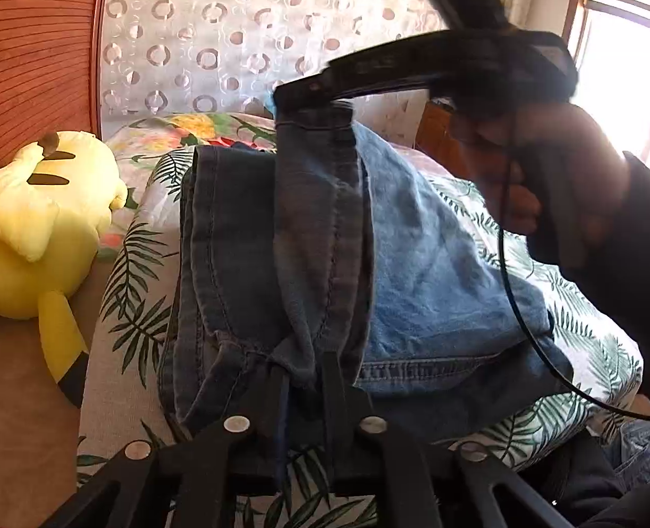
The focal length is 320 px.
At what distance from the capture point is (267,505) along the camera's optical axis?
12.1cm

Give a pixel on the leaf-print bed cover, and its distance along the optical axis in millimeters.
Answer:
(132, 298), 198 millimeters

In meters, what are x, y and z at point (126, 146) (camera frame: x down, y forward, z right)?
(-0.378, 0.833, -0.611)

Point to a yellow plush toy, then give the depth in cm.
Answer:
(37, 225), 29.8 cm

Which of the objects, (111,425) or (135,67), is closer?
(111,425)

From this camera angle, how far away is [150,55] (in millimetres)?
1444

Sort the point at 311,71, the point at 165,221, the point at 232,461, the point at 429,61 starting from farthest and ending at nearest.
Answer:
1. the point at 311,71
2. the point at 165,221
3. the point at 429,61
4. the point at 232,461

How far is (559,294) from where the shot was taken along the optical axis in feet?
1.157

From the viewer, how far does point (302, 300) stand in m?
0.129

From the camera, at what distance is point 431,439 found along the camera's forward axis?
155 mm

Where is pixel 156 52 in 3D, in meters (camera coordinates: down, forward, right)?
(-1.287, 1.447, -0.976)

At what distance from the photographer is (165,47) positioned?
144.4cm

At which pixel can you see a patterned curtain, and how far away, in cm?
[237, 35], 155.7 cm

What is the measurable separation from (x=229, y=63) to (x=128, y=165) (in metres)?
1.341

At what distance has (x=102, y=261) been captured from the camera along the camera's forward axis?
0.458 metres

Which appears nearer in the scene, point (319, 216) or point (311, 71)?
point (319, 216)

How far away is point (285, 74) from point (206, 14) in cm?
66.1

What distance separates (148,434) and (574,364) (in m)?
0.375

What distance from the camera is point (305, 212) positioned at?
0.483ft

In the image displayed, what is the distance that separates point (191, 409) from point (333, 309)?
0.252 ft
